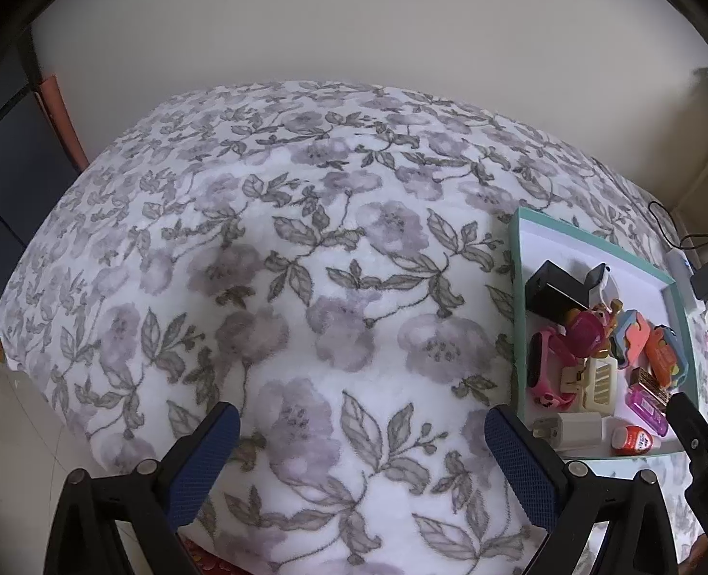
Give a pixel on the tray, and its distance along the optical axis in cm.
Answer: <520, 316>, 20 centimetres
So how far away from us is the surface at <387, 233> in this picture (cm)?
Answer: Roughly 27 centimetres.
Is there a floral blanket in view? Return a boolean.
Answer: True
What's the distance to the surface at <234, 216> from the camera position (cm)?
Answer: Roughly 28 centimetres.
